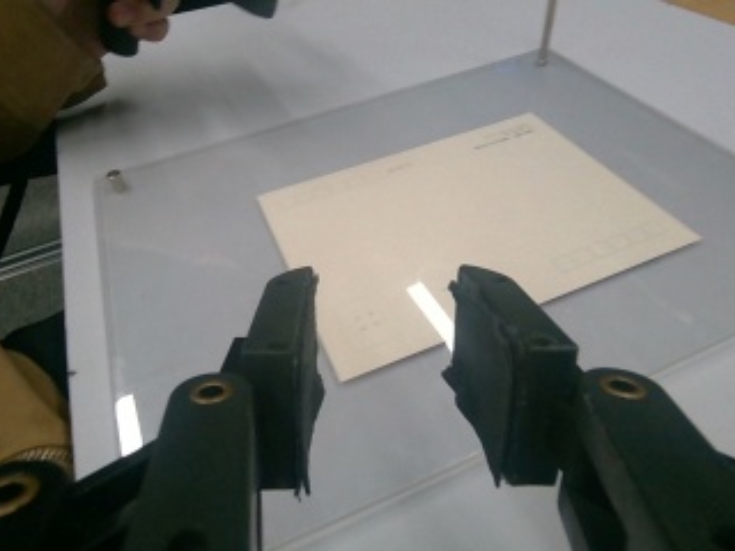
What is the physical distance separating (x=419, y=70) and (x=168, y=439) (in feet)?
1.204

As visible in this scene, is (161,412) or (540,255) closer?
(161,412)

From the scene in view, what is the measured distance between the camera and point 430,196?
27.4cm

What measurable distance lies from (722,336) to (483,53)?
10.77 inches

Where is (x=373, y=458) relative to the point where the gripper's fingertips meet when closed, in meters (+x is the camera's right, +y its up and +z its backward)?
(-0.001, -0.059, -0.065)

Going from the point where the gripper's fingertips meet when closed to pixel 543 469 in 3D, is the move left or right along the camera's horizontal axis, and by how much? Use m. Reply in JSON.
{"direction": "right", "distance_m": 0.023}

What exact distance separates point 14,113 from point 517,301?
0.346 m

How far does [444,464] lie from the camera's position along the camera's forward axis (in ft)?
0.576

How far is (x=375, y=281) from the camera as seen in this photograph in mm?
234

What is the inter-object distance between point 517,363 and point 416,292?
0.154m

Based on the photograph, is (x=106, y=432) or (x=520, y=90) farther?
(x=520, y=90)

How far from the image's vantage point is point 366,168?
0.962ft

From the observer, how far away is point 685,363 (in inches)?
7.80

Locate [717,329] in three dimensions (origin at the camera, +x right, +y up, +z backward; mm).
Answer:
(142, -22, -208)

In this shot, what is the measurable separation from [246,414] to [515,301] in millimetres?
49

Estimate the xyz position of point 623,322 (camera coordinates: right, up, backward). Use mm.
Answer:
(106, -20, -212)

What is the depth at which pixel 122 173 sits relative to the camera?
0.304m

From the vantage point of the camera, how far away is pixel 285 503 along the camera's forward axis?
16.8cm

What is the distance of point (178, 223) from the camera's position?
0.884 ft

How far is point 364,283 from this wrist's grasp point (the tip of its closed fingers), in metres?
0.121

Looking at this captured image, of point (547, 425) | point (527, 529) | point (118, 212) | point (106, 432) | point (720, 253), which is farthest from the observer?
point (118, 212)

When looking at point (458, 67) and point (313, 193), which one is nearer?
point (313, 193)

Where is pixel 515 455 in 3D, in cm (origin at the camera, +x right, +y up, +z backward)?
(2.2, -2.8, -7.7)

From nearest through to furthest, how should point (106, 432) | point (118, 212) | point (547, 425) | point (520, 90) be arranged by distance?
point (547, 425) < point (106, 432) < point (118, 212) < point (520, 90)

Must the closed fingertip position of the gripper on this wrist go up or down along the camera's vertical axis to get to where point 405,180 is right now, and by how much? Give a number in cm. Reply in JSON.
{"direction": "up", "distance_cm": 6.1}

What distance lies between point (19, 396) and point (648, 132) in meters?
0.381

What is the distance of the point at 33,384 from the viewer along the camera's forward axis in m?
0.261
